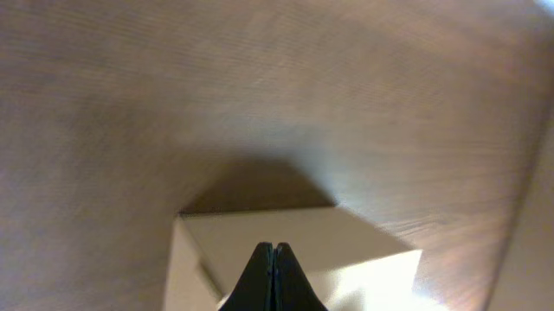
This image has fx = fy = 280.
> Can you tell me whether the spot at pixel (424, 113) or the spot at pixel (362, 92) is closer to the camera? Use a full sentence.
Comparing the spot at pixel (424, 113) with the spot at pixel (362, 92), the nearer to the camera is the spot at pixel (362, 92).
> Say which is more distant from the camera: the spot at pixel (232, 238) or the spot at pixel (240, 122). Use a full sentence.
From the camera's viewpoint, the farther of the spot at pixel (232, 238) and the spot at pixel (240, 122) is the spot at pixel (240, 122).
> Which of the two, the spot at pixel (418, 40) or the spot at pixel (58, 93), is further from the camera? Use a full sentence.
Of the two, the spot at pixel (418, 40) and the spot at pixel (58, 93), the farther is the spot at pixel (418, 40).
